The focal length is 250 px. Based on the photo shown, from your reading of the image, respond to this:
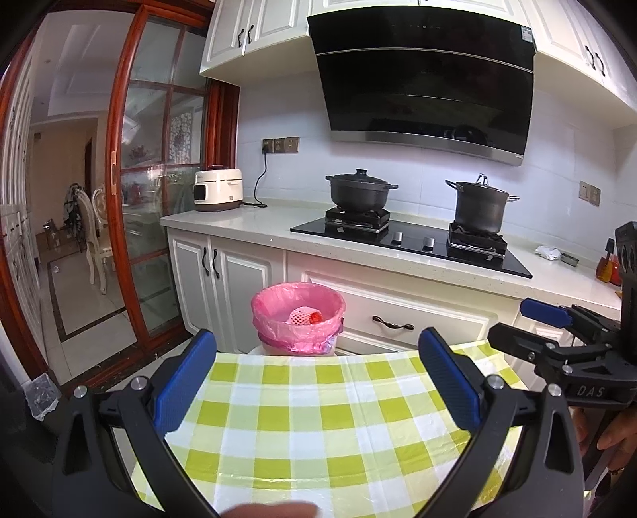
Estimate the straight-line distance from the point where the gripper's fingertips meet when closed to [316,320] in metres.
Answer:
0.556

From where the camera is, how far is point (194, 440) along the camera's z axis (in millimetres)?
295

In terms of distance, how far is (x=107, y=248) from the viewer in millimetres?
1665

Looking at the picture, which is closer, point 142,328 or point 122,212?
point 122,212

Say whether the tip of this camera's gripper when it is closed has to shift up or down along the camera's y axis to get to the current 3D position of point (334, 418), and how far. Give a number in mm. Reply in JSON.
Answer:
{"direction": "down", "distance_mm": 245}

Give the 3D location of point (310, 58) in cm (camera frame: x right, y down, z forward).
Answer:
(-3.5, -101.4, 91.4)

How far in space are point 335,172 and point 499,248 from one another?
2.859ft

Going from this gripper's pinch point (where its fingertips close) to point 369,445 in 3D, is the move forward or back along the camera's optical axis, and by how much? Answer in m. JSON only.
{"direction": "forward", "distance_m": 0.189}

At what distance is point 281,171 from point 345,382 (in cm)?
121.4

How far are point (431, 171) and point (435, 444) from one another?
108.0 centimetres

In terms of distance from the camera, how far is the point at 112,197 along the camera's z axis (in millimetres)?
863

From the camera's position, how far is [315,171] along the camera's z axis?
50.06 inches

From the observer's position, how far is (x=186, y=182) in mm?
1329

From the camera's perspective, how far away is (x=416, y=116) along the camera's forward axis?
0.822 metres

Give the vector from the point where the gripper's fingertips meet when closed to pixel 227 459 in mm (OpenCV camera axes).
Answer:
(-142, 276, 145)

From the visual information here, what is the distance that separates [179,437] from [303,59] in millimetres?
1466

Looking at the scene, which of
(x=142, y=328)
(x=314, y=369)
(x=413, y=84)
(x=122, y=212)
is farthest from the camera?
(x=142, y=328)

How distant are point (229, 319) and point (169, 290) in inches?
25.18

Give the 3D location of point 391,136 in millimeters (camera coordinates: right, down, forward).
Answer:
(324, -553, 945)

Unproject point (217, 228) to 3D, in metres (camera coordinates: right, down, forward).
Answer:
(-0.383, -0.129, 0.877)

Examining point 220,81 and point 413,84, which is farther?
point 220,81

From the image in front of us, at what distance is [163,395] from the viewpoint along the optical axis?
0.198ft

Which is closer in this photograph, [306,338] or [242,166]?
[306,338]

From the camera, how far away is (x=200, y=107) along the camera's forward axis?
1230 mm

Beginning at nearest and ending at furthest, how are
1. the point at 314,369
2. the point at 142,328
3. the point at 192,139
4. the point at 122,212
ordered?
the point at 314,369 → the point at 122,212 → the point at 142,328 → the point at 192,139

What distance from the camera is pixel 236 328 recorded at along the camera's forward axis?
1052mm

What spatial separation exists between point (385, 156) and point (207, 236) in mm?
899
